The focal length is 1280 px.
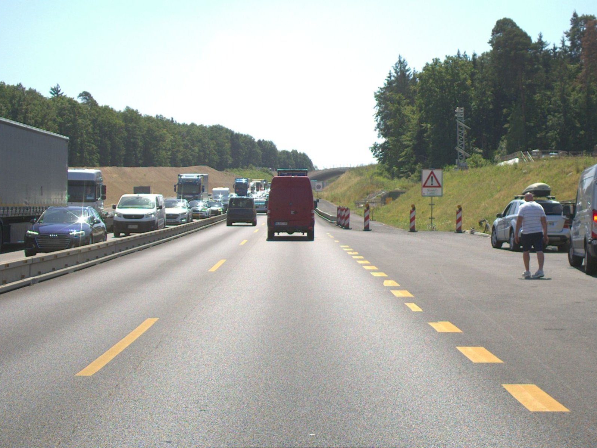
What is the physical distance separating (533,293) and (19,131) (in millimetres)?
20669

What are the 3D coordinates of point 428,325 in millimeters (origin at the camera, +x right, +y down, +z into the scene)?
(1667, 1298, 16410)

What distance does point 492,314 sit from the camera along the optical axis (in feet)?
59.6

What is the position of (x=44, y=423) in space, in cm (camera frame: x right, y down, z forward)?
(-176, 137, 886)

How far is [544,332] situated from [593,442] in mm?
7395

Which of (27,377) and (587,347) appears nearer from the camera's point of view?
(27,377)

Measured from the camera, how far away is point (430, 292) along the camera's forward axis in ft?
73.2

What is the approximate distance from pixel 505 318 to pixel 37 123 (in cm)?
2622

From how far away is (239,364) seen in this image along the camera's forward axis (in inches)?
485

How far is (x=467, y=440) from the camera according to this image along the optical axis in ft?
27.8

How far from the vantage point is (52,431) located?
28.5ft

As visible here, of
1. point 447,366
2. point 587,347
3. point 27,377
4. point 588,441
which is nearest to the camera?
point 588,441

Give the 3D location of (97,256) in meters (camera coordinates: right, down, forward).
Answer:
(-4.81, 0.78, 30.73)

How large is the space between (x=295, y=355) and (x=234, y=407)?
3.35 m

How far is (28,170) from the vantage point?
130 feet

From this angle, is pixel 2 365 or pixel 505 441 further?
pixel 2 365

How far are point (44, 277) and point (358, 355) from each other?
11958 mm

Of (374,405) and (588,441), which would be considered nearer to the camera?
(588,441)

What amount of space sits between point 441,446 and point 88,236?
28.2m

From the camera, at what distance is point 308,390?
10.6 meters

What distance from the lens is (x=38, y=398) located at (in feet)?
33.0

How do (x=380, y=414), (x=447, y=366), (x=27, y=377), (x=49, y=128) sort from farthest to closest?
(x=49, y=128)
(x=447, y=366)
(x=27, y=377)
(x=380, y=414)

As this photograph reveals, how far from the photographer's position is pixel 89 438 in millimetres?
8652
